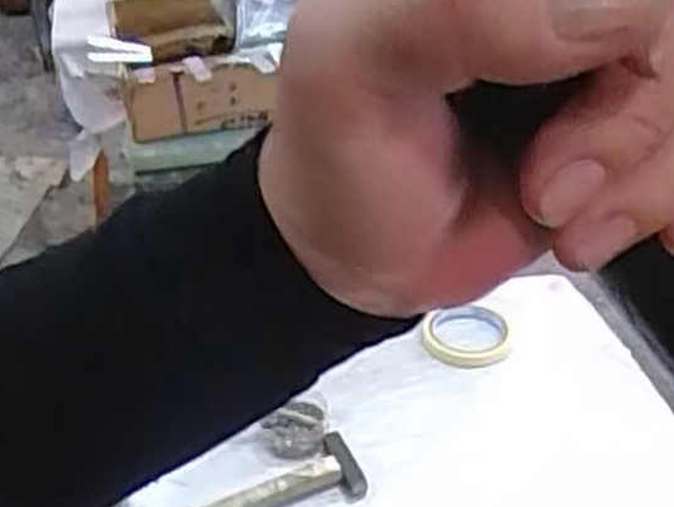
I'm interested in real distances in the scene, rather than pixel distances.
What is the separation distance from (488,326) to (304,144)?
0.867 m

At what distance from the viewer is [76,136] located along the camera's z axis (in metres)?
2.499

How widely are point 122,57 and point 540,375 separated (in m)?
0.564

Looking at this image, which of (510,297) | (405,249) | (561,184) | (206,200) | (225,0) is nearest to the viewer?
(561,184)

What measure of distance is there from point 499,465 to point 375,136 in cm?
74.9

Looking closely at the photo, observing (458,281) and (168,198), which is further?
(168,198)

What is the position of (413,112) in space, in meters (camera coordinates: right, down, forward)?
(0.013, -0.023, 0.160)

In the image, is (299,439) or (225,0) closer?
(299,439)

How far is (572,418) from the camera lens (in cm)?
90.5

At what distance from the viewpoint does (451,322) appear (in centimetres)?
102.2

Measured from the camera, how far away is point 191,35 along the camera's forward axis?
3.846ft

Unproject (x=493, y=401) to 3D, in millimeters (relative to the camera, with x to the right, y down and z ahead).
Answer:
(153, 145, 930)

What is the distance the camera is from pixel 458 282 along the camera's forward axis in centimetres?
21.5

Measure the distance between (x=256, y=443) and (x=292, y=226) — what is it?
70.4 centimetres

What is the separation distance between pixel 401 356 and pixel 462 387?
0.070 metres

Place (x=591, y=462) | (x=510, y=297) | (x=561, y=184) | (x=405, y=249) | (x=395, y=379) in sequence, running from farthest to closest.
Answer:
(x=510, y=297), (x=395, y=379), (x=591, y=462), (x=405, y=249), (x=561, y=184)

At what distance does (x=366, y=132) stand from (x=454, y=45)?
0.085 ft

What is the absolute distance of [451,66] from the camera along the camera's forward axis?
0.484 ft

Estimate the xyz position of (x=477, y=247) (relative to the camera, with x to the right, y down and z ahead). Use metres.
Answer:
(0.030, -0.001, 0.205)

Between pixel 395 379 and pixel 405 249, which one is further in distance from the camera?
pixel 395 379

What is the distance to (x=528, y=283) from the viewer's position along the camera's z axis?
3.531 ft

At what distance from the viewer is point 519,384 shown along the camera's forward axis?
94.8 centimetres

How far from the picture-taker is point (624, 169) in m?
0.171
